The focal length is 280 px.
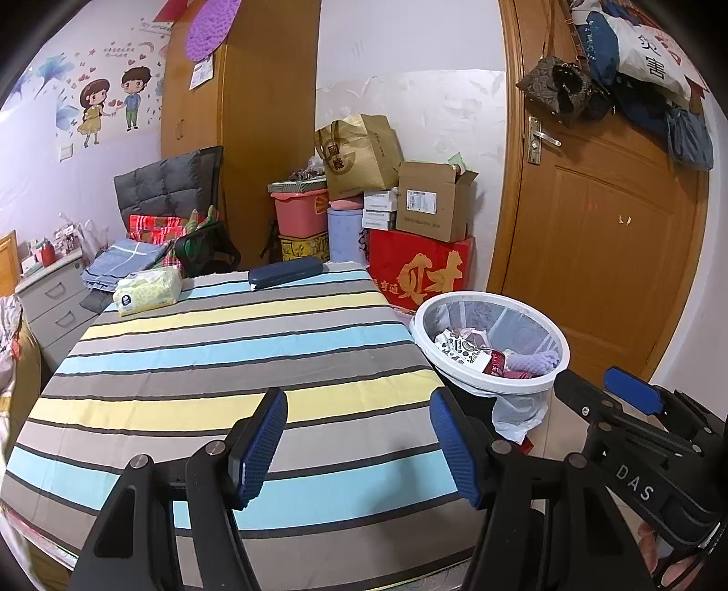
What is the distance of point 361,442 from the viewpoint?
220 millimetres

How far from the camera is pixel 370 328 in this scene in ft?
1.232

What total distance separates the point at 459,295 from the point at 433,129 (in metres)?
0.831

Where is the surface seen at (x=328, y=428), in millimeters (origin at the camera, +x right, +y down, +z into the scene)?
(-29, 98, 232)

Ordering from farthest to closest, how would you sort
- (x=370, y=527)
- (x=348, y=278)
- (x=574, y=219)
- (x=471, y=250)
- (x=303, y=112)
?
(x=303, y=112) → (x=471, y=250) → (x=574, y=219) → (x=348, y=278) → (x=370, y=527)

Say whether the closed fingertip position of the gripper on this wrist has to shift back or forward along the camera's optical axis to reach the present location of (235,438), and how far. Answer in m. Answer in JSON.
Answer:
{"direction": "back", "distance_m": 0.050}

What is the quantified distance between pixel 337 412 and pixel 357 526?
112 mm

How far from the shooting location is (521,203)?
0.815m

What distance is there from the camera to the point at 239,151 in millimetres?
901

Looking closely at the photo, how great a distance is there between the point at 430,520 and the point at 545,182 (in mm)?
1018

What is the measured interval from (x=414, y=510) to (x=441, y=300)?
33.9 cm

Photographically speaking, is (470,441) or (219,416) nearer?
(470,441)

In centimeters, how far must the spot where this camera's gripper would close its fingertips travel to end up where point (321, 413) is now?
13.5

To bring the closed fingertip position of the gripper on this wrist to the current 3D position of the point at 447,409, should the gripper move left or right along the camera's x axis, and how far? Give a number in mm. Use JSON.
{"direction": "right", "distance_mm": 33}

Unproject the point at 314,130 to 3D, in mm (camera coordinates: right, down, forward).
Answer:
(-239, -952, 1176)

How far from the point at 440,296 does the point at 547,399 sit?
24.4cm

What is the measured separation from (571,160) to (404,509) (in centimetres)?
105.8

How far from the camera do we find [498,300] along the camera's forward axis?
45.1 cm

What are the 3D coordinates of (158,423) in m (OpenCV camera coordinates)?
(-0.204, 0.107, 0.212)

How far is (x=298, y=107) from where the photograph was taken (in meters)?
1.031

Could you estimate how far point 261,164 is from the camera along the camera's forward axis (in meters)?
1.020

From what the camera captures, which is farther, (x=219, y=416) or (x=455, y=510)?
(x=219, y=416)

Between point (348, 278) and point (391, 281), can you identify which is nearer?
point (348, 278)

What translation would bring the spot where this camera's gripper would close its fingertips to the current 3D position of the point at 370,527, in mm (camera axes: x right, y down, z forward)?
(7, 110, 23)

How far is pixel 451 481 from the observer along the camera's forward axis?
18.4 centimetres

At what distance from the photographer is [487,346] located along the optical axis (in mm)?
422

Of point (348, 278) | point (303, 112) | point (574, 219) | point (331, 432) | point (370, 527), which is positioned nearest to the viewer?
point (370, 527)
